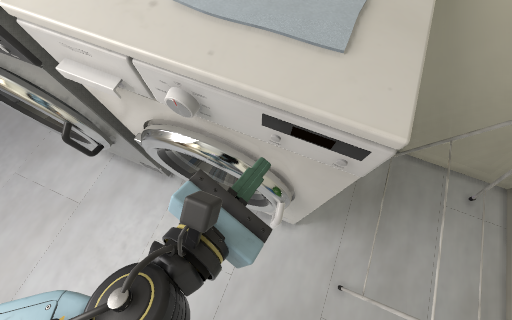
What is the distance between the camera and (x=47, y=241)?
101.1 cm

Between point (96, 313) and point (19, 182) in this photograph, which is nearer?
point (96, 313)

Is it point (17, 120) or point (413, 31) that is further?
point (17, 120)

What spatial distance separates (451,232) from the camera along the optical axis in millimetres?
1032

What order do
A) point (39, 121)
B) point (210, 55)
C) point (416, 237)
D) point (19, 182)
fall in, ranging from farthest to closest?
point (19, 182), point (416, 237), point (39, 121), point (210, 55)

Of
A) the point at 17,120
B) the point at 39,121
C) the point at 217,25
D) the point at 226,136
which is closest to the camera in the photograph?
the point at 217,25

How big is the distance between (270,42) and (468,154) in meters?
1.161

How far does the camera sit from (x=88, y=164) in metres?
1.147

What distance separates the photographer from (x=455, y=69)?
715 millimetres

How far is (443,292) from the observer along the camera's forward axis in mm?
943

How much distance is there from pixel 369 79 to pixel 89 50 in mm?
404

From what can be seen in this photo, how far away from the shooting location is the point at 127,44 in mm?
305

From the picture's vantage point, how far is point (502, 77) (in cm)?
68.2

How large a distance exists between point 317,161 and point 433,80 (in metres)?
0.690

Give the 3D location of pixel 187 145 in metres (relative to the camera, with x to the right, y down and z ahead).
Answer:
(-0.138, -0.029, 0.462)

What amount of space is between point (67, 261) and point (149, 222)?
1.186 feet

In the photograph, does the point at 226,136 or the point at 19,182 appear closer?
the point at 226,136

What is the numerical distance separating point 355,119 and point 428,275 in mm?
1076

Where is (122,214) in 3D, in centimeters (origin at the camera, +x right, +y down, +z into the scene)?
(-61.6, 25.2, 105.6)

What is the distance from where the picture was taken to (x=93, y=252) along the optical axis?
0.995 meters

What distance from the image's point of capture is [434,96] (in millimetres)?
825

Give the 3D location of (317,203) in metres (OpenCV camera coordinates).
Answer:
(0.159, 0.112, 0.590)

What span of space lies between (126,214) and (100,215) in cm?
11.9
